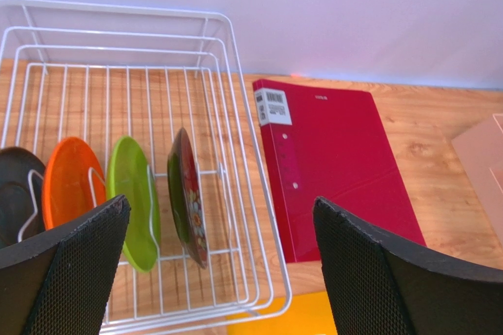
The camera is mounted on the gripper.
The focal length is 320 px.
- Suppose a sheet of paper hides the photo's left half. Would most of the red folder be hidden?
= no
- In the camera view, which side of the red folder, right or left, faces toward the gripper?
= left
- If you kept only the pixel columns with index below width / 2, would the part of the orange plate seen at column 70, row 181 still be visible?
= yes
